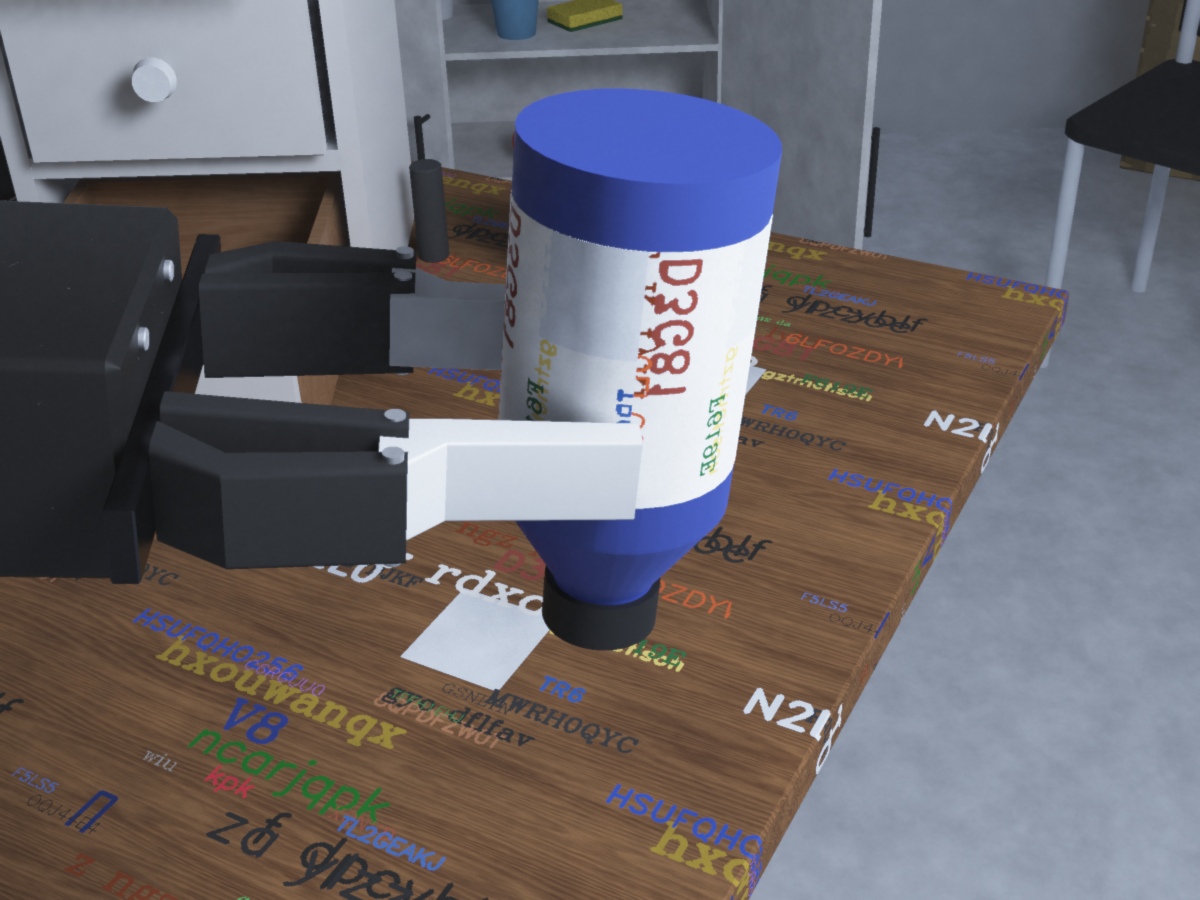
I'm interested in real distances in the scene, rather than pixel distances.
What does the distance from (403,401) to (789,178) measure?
4.312 feet

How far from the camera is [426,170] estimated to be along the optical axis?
116.2 cm

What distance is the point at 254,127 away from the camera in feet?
3.21

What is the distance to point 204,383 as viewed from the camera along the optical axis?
2.860ft

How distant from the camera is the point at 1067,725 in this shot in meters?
1.94

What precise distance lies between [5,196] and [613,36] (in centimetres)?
122.6

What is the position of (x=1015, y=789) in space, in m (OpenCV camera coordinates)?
(0.516, 0.422, 1.848)

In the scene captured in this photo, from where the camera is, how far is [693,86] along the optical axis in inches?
101.59

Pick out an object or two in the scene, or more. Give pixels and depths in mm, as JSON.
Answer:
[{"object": "bottle", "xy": [634, 324], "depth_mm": 313}]

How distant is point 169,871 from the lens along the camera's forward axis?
27.21 inches

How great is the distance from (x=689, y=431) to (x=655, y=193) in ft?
0.19

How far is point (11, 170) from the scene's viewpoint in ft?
3.30

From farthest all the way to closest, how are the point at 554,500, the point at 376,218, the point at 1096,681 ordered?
1. the point at 1096,681
2. the point at 376,218
3. the point at 554,500

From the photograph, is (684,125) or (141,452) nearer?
(141,452)

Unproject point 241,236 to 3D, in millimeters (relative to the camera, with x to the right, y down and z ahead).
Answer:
(-263, -157, 1091)

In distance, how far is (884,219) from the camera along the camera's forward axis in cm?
321.4

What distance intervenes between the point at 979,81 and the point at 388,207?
2734mm

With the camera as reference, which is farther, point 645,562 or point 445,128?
point 445,128
